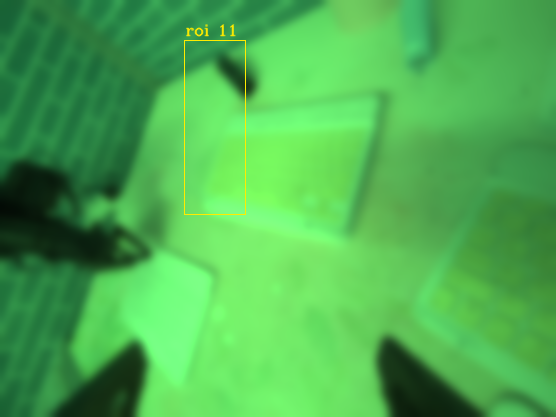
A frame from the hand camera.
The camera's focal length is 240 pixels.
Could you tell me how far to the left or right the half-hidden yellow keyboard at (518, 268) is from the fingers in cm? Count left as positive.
-18.4
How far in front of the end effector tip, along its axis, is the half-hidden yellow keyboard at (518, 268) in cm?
7.2
